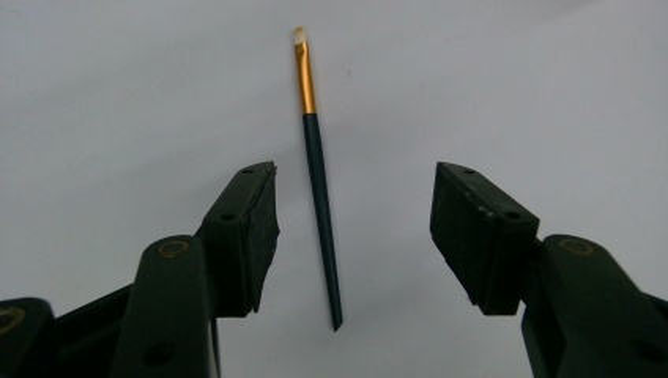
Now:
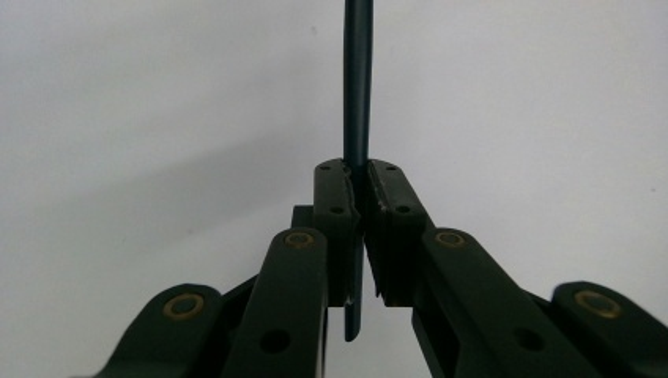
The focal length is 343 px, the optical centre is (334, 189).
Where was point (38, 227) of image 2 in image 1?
[131, 242]
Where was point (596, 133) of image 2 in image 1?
[658, 160]
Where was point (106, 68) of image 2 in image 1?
[182, 109]
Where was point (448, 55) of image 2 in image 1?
[493, 85]
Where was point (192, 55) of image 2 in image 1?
[253, 95]
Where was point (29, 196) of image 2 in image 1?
[124, 217]
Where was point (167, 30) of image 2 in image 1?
[232, 74]
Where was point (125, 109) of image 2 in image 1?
[197, 144]
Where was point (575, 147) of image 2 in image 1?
[632, 175]
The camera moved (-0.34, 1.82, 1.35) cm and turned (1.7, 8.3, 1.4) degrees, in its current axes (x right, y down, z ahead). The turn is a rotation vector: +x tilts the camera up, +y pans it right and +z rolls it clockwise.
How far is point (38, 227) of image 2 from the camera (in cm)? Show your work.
In image 1: (131, 242)
Lens distortion: small
With the camera's turn undone = (131, 242) rotated by (-1.7, -8.3, -1.4) degrees = (57, 265)
Shift in y = 265 - 227 = 38 px
Pixels from centre = 265 - 189 = 76 px
Depth = (focal length * move down - pixels from centre * move ahead) / shift = (343 * 1.82 - 76 * 1.35) / 38 = (624.26 - 102.6) / 38 = 521.66 / 38 = 13.7 cm
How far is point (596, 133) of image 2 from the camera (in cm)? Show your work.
In image 1: (658, 160)
Lens distortion: small
With the camera's turn undone = (658, 160) rotated by (-1.7, -8.3, -1.4) degrees = (574, 166)
Shift in y = 166 - 133 = 33 px
Pixels from centre = 166 - 189 = -23 px
Depth = (focal length * move down - pixels from centre * move ahead) / shift = (343 * 1.82 - (-23) * 1.35) / 33 = (624.26 - (-31.05)) / 33 = 655.31 / 33 = 19.9 cm
